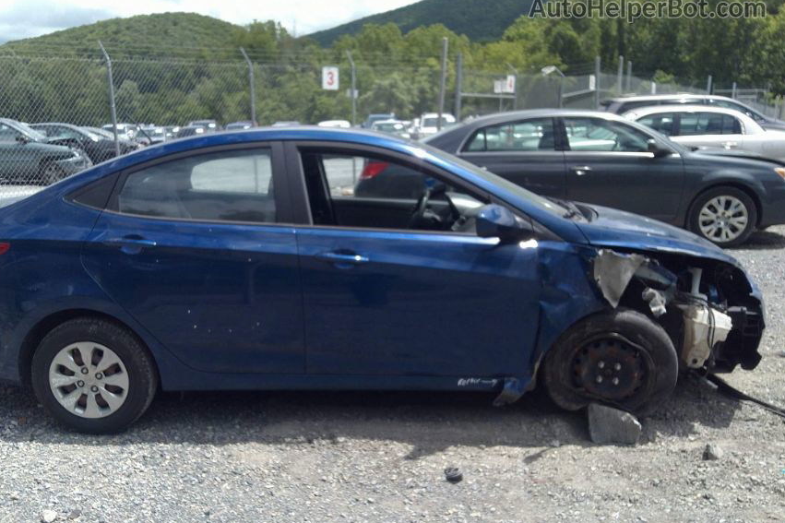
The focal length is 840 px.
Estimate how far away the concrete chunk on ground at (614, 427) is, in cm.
457.4
